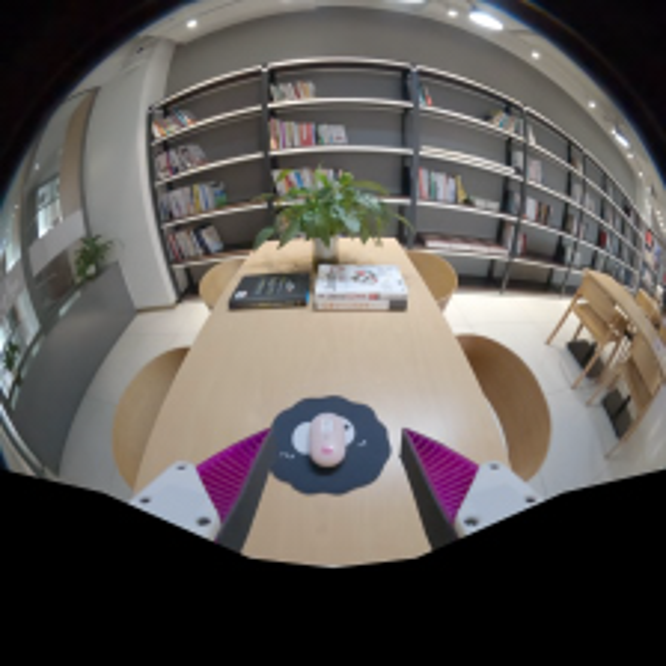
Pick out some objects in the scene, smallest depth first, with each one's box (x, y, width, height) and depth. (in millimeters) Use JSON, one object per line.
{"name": "pink computer mouse", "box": [309, 413, 36, 54], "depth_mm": 403}
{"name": "black mouse pad", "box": [271, 395, 118, 99], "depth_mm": 428}
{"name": "wooden chair", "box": [113, 348, 74, 143], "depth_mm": 531}
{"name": "wooden table", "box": [137, 241, 371, 324], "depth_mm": 561}
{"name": "wooden chair", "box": [458, 336, 92, 146], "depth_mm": 597}
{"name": "green potted plant", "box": [253, 166, 157, 99], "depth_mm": 720}
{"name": "white book", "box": [315, 265, 92, 35], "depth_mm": 772}
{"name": "black book", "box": [229, 274, 80, 35], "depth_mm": 795}
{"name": "wooden chair", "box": [199, 259, 45, 50], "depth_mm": 1074}
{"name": "wooden chair", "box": [407, 250, 51, 59], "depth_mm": 1092}

